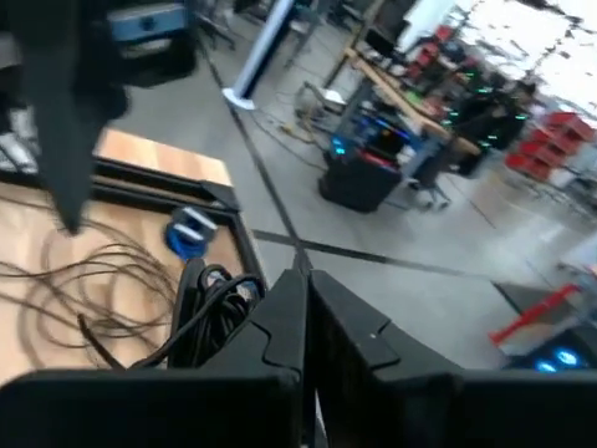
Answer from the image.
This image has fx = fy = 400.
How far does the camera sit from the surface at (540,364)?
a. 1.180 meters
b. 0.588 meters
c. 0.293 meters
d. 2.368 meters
d
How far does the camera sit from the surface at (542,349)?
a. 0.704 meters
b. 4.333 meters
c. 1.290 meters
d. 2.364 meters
d
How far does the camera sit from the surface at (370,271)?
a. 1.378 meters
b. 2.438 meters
b
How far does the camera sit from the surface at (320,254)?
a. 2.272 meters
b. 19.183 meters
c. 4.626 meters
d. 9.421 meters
a
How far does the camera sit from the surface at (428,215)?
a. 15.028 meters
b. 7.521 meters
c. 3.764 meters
c
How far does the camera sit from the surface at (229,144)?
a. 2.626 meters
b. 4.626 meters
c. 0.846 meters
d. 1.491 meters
a
